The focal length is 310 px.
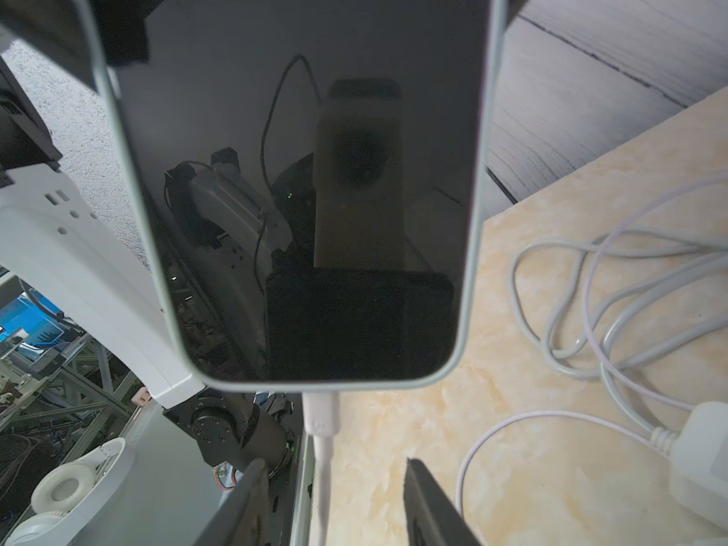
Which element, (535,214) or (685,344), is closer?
(685,344)

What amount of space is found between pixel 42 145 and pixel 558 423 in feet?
1.356

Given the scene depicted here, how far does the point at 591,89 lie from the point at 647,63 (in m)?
0.063

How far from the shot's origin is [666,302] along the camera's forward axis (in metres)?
0.259

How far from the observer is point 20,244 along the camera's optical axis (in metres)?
0.174

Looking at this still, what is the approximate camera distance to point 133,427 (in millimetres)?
624

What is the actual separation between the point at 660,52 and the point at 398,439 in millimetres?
549

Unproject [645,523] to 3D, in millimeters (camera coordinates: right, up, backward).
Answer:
(154, -129, -177)

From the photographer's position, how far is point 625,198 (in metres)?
0.361

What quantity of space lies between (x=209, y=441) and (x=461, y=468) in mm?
236

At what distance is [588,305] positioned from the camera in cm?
28.9

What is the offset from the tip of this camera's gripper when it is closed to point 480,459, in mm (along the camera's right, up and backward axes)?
(97, -80, -148)

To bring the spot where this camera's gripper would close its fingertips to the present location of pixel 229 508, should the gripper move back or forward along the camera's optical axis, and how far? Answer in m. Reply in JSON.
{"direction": "back", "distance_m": 0.025}

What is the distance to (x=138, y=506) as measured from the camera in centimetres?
41.5

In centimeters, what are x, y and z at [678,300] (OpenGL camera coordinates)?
(23.9, -2.0, -25.6)

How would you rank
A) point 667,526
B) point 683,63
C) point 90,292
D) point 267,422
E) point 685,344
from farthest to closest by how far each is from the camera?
point 683,63
point 267,422
point 685,344
point 90,292
point 667,526

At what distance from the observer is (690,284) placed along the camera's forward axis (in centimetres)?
26.1

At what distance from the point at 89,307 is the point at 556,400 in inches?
13.94

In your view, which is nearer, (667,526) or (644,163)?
(667,526)

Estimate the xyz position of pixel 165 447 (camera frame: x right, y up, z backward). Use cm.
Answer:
(-34.8, -28.4, -49.2)

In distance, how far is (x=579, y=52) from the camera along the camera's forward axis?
1.419 ft

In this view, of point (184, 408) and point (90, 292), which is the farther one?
point (184, 408)

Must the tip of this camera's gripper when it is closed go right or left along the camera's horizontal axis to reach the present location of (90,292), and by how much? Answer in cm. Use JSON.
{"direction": "left", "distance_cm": 18.6}

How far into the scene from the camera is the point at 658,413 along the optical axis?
20.9 centimetres

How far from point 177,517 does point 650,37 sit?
822 millimetres

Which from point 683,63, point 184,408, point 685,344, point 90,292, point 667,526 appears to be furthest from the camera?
point 683,63

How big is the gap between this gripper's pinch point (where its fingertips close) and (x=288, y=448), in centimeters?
28.0
